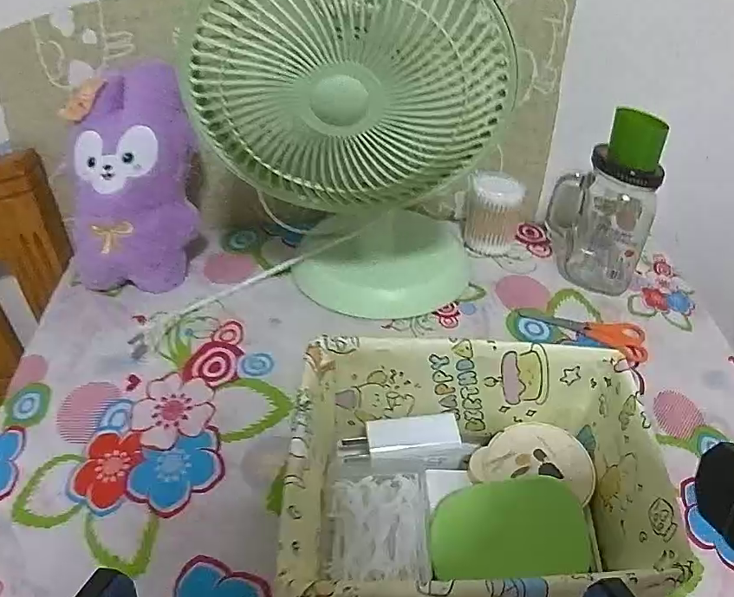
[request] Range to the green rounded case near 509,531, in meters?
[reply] 0.263 meters or so.
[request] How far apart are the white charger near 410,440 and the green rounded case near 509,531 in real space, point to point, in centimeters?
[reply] Approximately 7.9 centimeters.
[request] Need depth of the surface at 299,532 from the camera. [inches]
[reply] Looks like 8.5 inches.
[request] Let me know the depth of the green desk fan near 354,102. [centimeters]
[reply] Maybe 31.0 centimeters.
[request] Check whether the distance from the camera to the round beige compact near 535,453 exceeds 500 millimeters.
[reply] no
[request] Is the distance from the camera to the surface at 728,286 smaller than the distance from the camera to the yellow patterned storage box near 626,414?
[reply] no
